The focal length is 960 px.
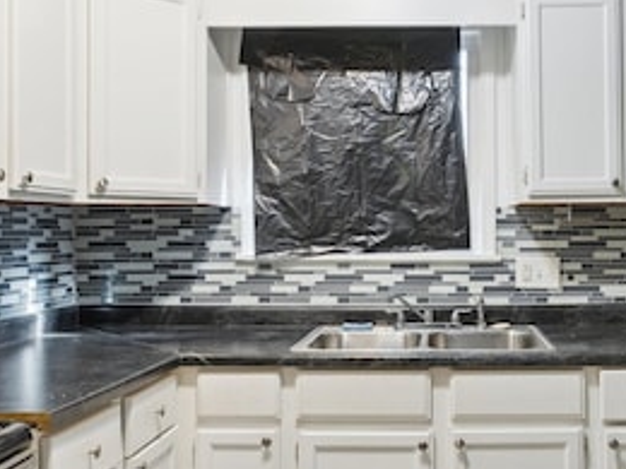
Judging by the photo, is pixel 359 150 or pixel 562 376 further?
pixel 359 150

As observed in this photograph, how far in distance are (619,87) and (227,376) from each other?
1.52 metres

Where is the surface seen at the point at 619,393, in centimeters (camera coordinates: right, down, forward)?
(88, 45, 263)

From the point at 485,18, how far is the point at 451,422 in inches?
53.7

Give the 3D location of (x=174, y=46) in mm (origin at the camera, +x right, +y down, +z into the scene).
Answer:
(-416, -574, 3136)

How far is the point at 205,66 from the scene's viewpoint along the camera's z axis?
10.6 feet

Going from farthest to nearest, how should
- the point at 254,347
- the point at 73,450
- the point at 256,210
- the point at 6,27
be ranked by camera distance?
the point at 256,210 > the point at 254,347 > the point at 6,27 > the point at 73,450

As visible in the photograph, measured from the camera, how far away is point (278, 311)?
3.43 metres

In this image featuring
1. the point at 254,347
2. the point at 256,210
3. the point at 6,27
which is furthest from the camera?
the point at 256,210

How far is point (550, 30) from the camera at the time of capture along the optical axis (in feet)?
10.1

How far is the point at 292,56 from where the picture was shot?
11.4 feet

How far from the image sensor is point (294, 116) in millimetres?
3458

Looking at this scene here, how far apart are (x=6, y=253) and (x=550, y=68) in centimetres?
178

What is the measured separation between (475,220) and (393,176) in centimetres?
33

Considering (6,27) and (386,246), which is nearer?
(6,27)

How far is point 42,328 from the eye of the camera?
326 cm

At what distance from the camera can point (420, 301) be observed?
11.1 ft

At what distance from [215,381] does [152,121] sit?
0.84 m

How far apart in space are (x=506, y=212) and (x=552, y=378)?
89cm

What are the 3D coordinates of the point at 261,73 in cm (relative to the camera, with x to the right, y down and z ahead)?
(-17, -56, 348)

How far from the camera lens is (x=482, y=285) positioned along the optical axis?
337cm

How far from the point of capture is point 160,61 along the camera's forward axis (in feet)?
10.2

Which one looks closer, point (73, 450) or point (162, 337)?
point (73, 450)
